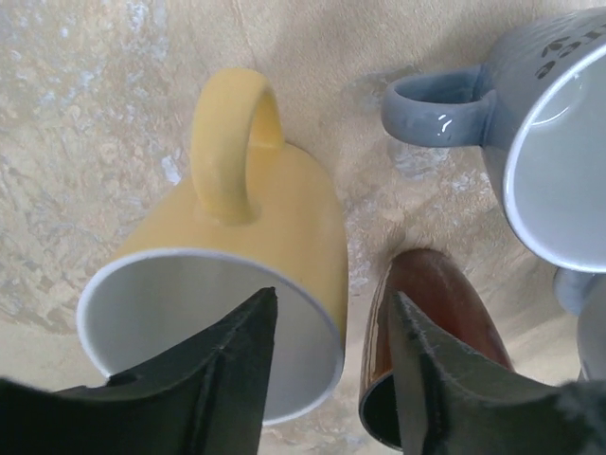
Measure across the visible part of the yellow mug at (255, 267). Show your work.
Real size: about 6.5 cm
Endpoints: (155, 208), (346, 321)
Apparent size = sqrt((346 - 155)^2 + (321 - 208)^2) = 222 px
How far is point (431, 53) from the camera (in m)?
0.17
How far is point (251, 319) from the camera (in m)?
0.11
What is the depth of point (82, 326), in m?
0.11
